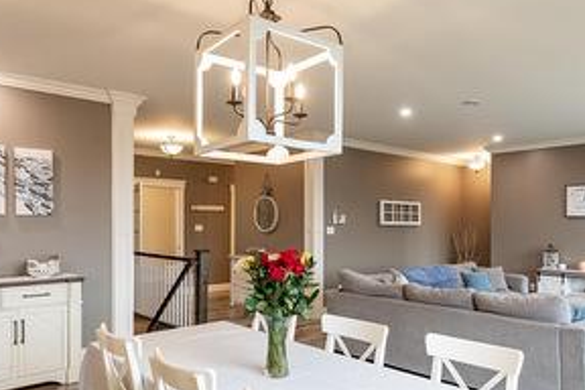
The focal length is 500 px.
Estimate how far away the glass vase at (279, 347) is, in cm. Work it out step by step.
Opposite edges: (278, 316), (277, 378)
Actual size ~ 27.2 cm
Size in pixels = sqrt((278 - 277)**2 + (378 - 316)**2) = 62 px
Distance = focal length * actual size / size in pixels = 500 * 27.2 / 62 = 219.4 cm
